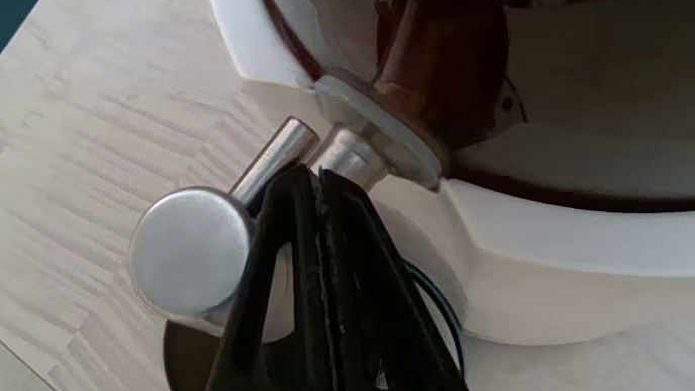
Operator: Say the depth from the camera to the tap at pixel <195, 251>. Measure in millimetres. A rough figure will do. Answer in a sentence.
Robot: The tap at pixel <195, 251> lies at roughly 114 mm from the camera.
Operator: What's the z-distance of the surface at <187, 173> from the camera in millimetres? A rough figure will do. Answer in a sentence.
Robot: The z-distance from the camera to the surface at <187, 173> is 411 mm.
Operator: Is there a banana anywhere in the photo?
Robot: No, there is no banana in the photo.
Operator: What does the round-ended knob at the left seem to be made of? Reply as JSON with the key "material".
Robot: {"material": "metal"}
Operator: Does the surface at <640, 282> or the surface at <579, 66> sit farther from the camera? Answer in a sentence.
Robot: Seen from the camera, of the surface at <640, 282> and the surface at <579, 66> the further one is the surface at <640, 282>.
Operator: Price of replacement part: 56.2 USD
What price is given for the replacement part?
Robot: The replacement part is priced at 56.2 USD.
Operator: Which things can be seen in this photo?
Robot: A silvery tap, a rounded container with a white rim, black gripper fingers, a dark cable and a pale wood-patterned surface are in view.
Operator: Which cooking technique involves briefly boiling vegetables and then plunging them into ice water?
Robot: Blanching
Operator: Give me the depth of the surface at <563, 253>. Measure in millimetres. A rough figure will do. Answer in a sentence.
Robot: The picture puts the surface at <563, 253> at a depth of 136 mm.
